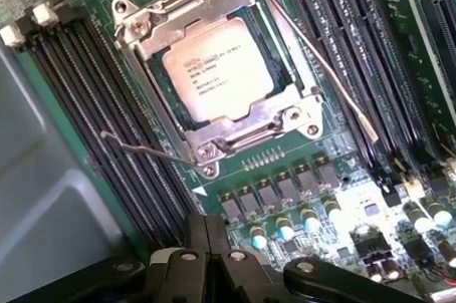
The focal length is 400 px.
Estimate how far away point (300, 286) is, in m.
0.094
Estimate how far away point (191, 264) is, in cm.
10.3
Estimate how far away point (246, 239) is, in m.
0.216
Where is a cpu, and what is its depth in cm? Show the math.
Position in the image: (217, 71)
Opposite edges: (195, 24), (241, 117)
Size in the image = sqrt((241 - 195)^2 + (117 - 24)^2) = 104 px
Real size: about 4.9 cm
Distance from the camera = focal length * real size / size in the image = 400 * 4.9 / 104 = 18.8 cm
